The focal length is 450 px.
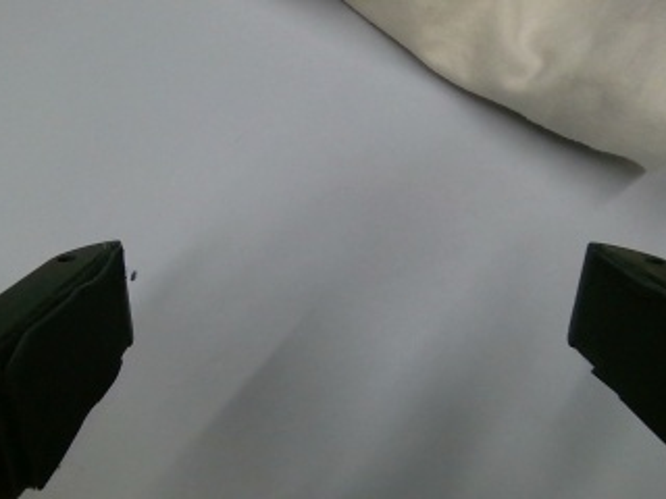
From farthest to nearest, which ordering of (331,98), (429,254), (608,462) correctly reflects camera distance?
(331,98) > (429,254) > (608,462)

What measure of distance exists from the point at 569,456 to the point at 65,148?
0.188m

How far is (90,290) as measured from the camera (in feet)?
0.244

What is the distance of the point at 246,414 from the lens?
0.119 meters

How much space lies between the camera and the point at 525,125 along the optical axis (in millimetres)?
162

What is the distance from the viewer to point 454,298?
134mm

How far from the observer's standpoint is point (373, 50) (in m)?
0.182

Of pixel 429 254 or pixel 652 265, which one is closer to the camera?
pixel 652 265

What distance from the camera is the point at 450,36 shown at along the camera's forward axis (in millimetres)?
179

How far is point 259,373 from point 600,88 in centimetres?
14.2

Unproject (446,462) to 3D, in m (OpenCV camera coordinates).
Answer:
(0.028, 0.053, 0.114)

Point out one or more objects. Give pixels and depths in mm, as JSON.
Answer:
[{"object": "cloth", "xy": [581, 63], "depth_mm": 154}]

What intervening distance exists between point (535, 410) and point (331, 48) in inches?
5.87

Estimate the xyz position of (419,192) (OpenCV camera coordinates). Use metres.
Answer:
(0.028, -0.019, 0.151)

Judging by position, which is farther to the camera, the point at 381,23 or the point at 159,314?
the point at 381,23

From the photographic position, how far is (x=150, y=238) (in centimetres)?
14.5

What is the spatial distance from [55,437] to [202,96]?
0.139 m

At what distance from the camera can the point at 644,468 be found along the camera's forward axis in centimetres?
11.3
